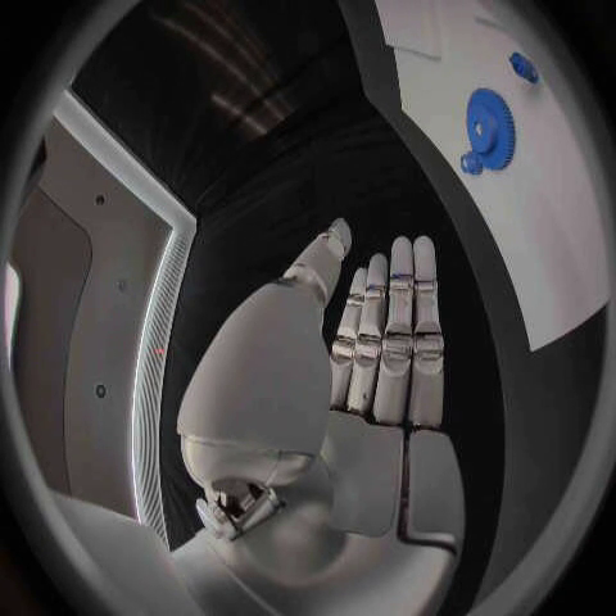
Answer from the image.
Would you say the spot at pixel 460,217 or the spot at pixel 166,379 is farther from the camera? spot at pixel 166,379
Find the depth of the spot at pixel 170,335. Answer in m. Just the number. 1.234
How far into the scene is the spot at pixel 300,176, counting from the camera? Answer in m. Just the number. 0.899
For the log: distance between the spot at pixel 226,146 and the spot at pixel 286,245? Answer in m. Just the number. 0.863
